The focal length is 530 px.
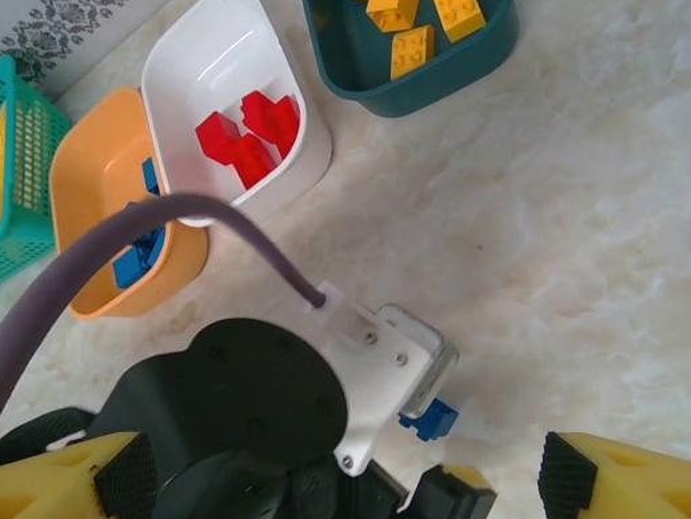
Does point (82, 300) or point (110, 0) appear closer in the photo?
point (82, 300)

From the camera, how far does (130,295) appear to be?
493 mm

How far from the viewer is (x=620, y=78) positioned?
37.3cm

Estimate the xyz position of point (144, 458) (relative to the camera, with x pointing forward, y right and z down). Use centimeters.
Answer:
(9.0, -3.5, 3.4)

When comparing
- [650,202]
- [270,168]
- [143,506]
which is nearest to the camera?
[143,506]

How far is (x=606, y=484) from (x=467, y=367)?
318 millimetres

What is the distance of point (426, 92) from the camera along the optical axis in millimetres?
417

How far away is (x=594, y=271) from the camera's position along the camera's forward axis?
0.353 meters

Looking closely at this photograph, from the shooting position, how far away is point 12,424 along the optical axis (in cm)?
65.1

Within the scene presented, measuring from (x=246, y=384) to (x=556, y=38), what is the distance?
0.377 metres

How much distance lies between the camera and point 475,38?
0.364m

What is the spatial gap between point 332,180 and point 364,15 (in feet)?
0.546

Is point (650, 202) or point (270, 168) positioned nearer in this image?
point (650, 202)

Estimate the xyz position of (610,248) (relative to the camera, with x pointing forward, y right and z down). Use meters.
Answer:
(0.352, 0.178, -0.007)

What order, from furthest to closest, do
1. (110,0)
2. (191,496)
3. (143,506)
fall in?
(110,0)
(191,496)
(143,506)

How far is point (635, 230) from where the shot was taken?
0.346m

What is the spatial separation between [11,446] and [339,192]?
34.0 centimetres

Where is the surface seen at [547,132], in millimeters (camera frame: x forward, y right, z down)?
(391, 151, -95)

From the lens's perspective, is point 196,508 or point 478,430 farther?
point 478,430

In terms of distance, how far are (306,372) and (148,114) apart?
44.7 cm

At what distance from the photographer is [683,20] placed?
36.1 cm

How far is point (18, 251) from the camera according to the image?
2.111 feet

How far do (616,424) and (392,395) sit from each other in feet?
0.590
